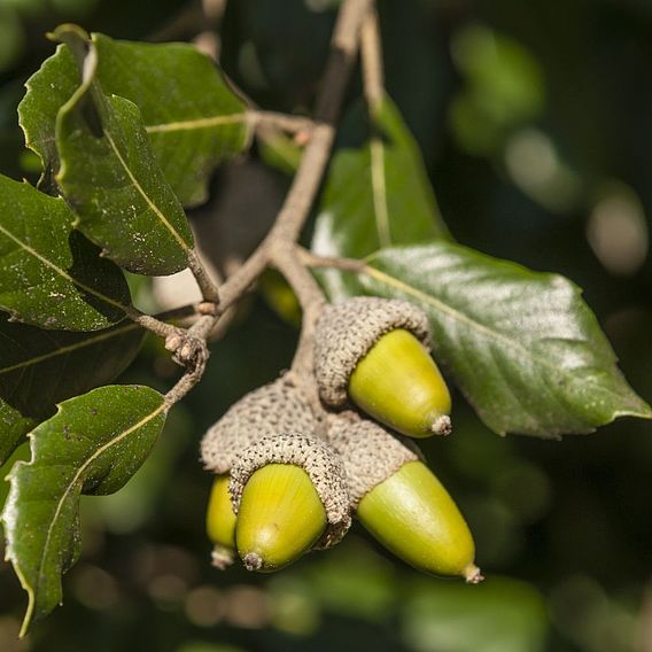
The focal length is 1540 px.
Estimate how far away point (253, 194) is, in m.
0.29
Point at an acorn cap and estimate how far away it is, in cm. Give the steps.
Pixel: (311, 465)
Opposite edges: (248, 447), (349, 506)
Apparent span = sqrt((349 - 248)^2 + (506 - 447)^2) = 117 px
True span ≈ 1.6 cm
Distance from the camera = focal length * true span / apparent span = 1540 * 1.6 / 117 = 21.1 cm
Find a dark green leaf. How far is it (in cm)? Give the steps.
Pixel: (117, 177)
Opposite edges: (57, 32), (158, 273)
Apparent span = sqrt((158 - 57)^2 + (273 - 32)^2) = 261 px
True span ≈ 3.3 cm
Distance from the camera = focal length * true span / apparent span = 1540 * 3.3 / 261 = 19.5 cm
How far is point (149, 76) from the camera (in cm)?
24.6
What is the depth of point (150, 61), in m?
0.25
